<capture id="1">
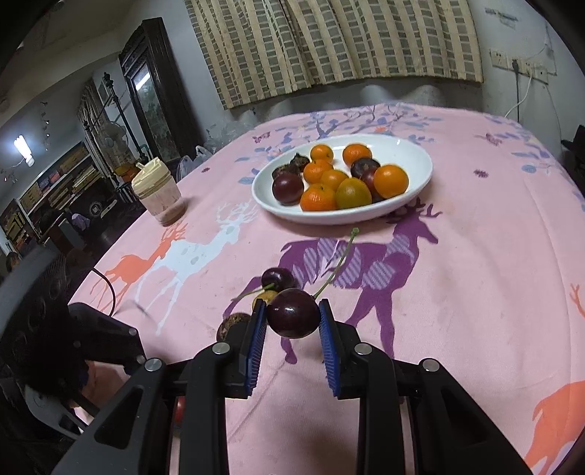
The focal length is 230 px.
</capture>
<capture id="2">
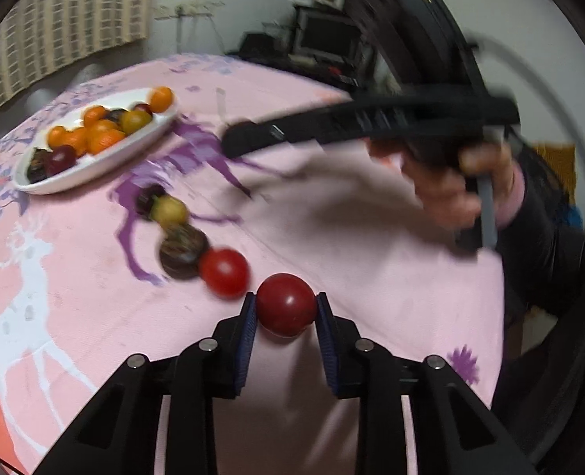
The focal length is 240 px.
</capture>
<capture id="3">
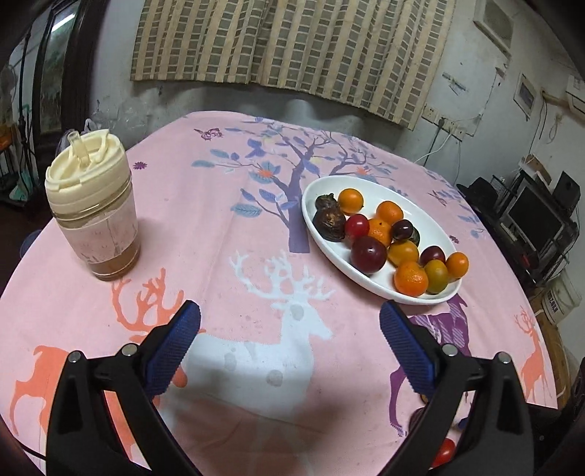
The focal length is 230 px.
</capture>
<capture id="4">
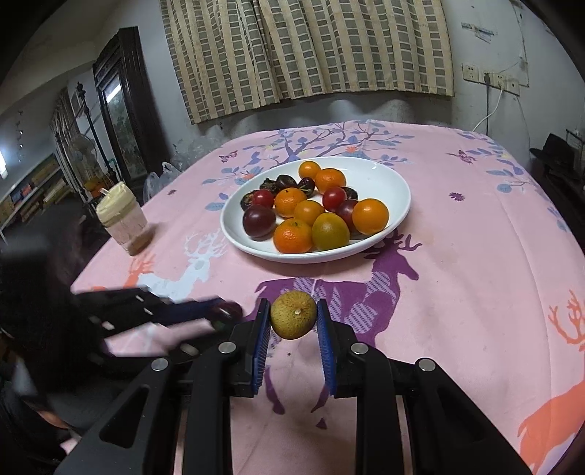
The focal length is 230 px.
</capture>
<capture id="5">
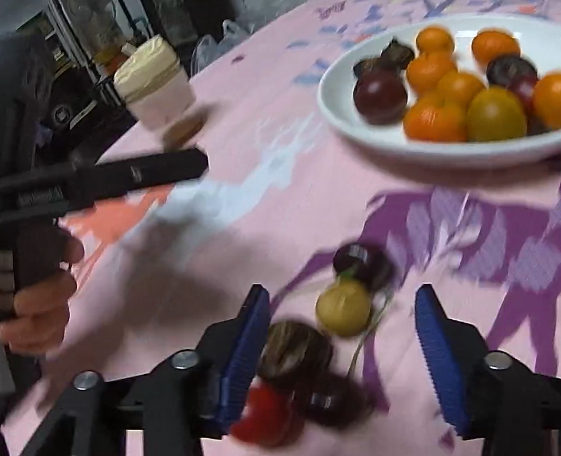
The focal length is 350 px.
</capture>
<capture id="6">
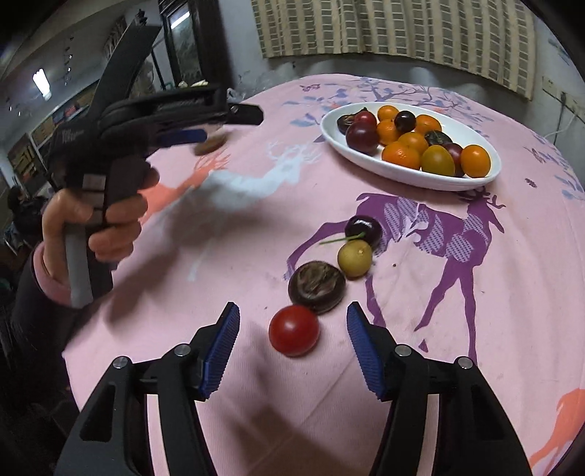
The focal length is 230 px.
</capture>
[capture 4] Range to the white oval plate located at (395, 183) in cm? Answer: 28.0 centimeters
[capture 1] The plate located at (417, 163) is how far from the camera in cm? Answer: 26.9 centimeters
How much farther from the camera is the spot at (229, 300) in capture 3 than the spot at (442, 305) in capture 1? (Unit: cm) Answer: 4.7 centimeters
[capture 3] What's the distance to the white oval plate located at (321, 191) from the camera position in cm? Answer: 32.8 centimeters
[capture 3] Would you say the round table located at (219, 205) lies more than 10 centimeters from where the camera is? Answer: Yes
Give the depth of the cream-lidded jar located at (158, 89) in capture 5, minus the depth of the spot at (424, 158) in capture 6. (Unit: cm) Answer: 17.5 centimeters
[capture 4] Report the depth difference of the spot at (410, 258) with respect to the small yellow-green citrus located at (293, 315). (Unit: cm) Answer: 10.3 centimeters
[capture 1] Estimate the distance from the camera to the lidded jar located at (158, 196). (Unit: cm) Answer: 36.5 centimeters
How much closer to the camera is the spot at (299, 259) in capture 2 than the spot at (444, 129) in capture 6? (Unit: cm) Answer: 10.4 centimeters
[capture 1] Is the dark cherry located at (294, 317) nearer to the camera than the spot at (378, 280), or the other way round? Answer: The dark cherry located at (294, 317)
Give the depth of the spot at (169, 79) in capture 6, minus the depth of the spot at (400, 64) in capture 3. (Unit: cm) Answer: 70.4 centimeters
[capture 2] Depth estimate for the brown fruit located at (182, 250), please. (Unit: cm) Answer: 13.3 centimeters
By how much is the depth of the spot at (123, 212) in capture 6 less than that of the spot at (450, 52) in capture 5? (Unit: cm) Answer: 14.7 centimeters
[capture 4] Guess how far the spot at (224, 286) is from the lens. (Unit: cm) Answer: 24.4 centimeters
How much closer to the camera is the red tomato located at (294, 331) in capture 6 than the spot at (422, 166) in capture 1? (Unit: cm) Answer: 13.8 centimeters
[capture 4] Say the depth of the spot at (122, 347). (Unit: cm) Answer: 19.8 centimeters
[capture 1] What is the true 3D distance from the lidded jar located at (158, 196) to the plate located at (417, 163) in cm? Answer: 43.0 centimeters
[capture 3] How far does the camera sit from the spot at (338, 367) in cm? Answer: 16.6 centimeters
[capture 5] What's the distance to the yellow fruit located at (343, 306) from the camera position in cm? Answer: 15.5 centimeters
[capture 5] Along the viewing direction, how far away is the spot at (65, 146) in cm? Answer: 336.0 centimeters
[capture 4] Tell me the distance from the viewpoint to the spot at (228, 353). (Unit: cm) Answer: 7.4 centimeters
